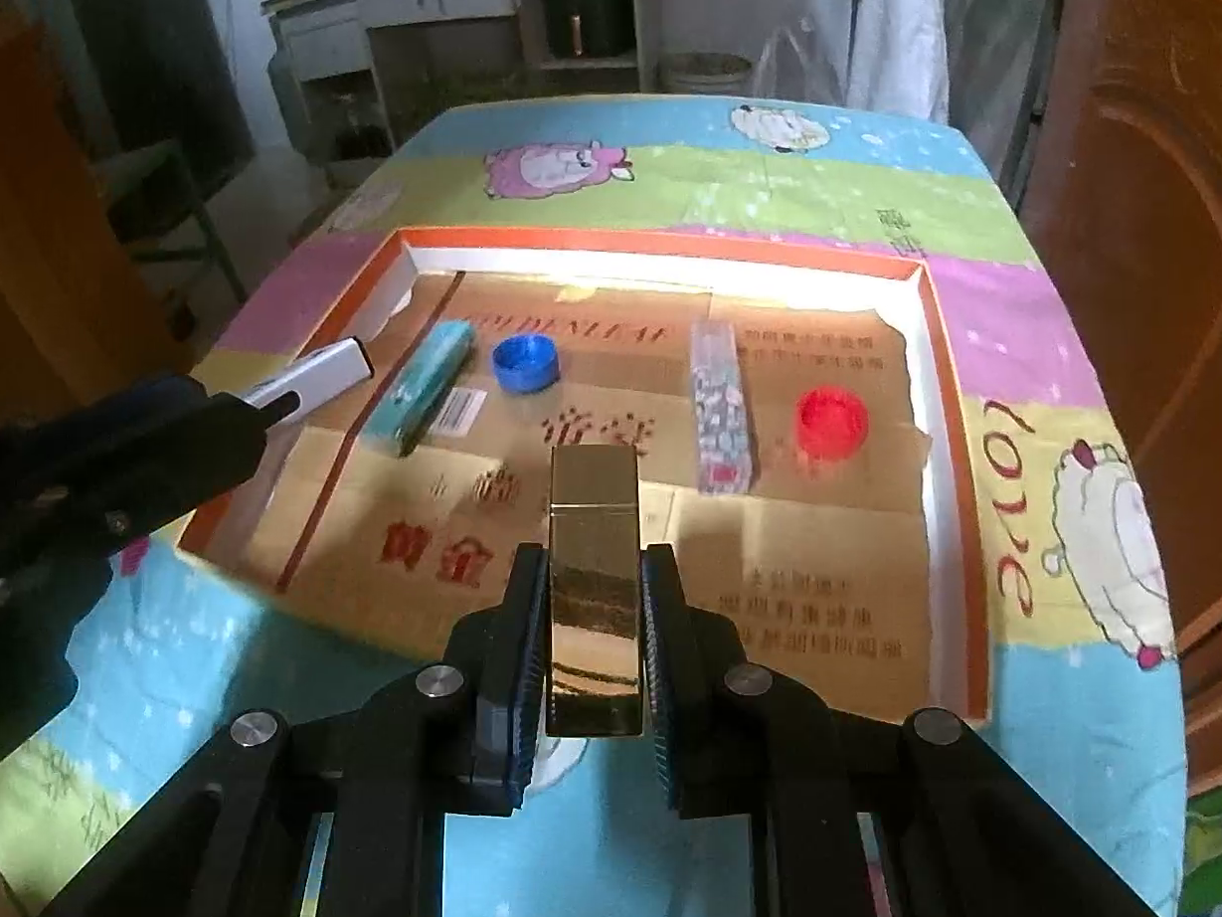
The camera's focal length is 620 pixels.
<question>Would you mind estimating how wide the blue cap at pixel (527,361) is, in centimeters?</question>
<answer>3.3 centimeters</answer>
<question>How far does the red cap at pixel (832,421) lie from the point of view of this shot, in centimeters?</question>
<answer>Maybe 23.8 centimeters.</answer>
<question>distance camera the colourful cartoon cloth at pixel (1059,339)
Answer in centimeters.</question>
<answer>Its depth is about 27.8 centimeters.</answer>
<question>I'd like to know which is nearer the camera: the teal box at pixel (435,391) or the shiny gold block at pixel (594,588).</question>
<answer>The shiny gold block, by the look of it.</answer>
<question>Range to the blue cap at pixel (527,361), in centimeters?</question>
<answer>It's roughly 27.9 centimeters from the lens.</answer>
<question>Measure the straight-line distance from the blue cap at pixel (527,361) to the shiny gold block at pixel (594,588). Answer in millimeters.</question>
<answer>approx 178 millimeters</answer>
